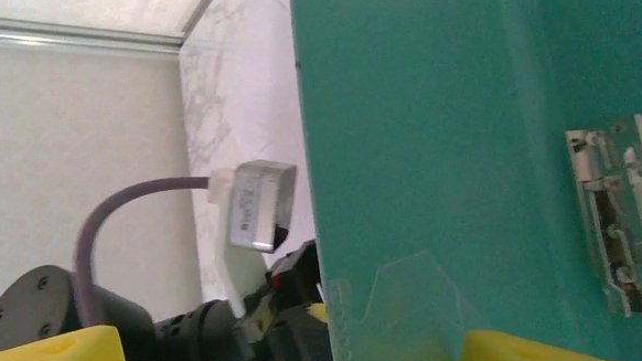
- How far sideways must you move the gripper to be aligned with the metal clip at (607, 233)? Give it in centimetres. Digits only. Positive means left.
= -16.0
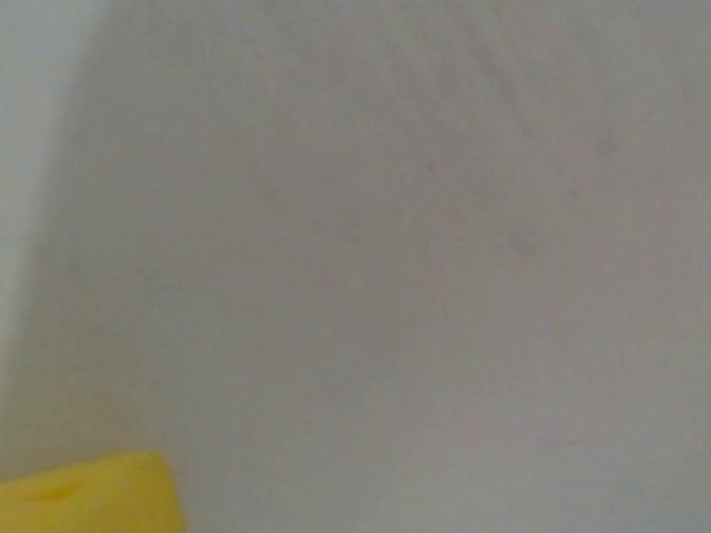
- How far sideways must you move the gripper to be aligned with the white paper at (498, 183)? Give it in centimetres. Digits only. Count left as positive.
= -0.5
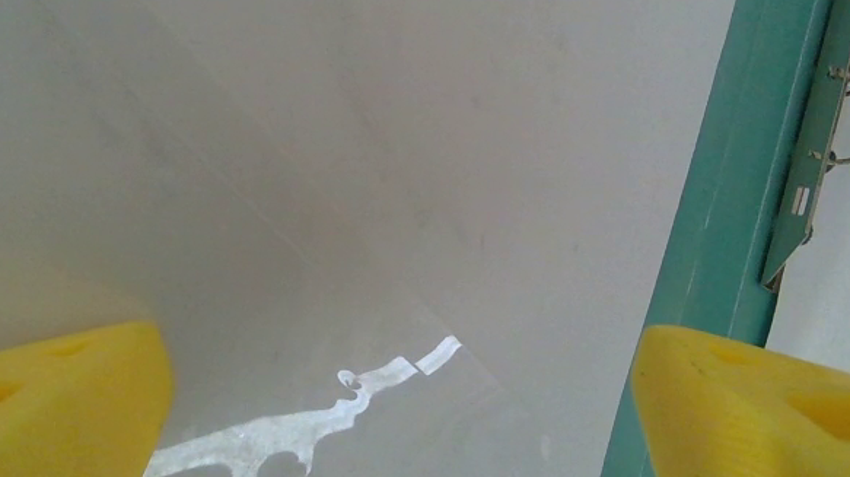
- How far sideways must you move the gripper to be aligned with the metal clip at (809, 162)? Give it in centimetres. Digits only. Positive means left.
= -12.4
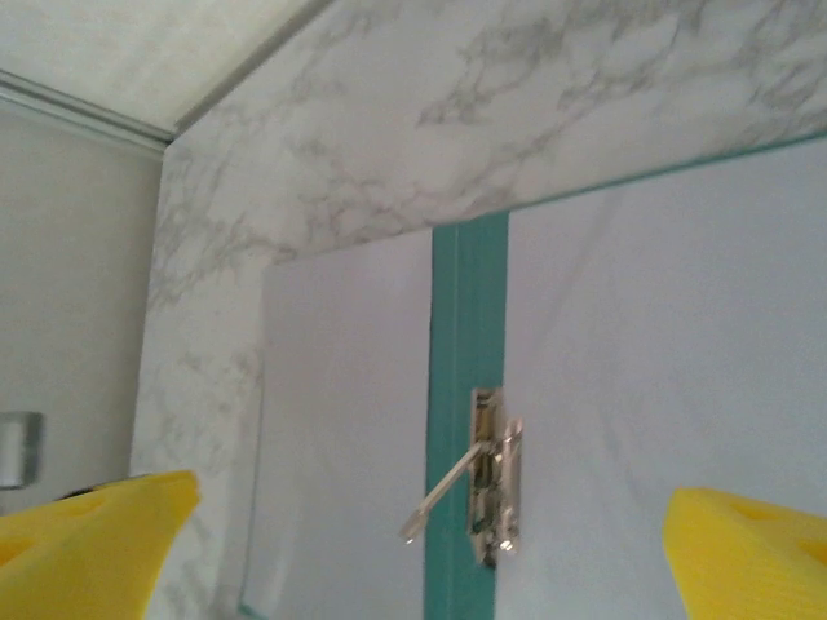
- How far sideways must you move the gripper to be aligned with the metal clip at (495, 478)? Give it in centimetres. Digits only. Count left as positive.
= -4.3
